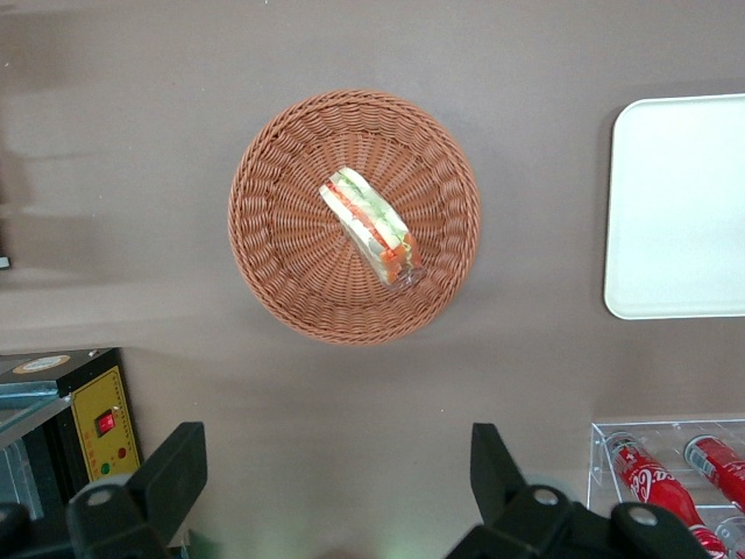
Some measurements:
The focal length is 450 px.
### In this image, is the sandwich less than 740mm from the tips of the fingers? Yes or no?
Yes.

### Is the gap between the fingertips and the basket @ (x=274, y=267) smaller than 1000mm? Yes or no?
Yes.

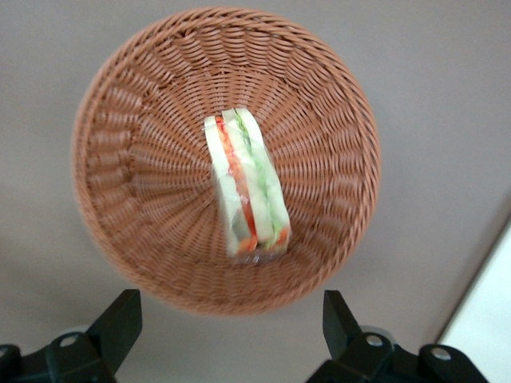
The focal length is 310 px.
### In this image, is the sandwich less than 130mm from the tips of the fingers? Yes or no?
Yes.

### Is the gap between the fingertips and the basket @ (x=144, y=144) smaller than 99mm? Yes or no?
No.

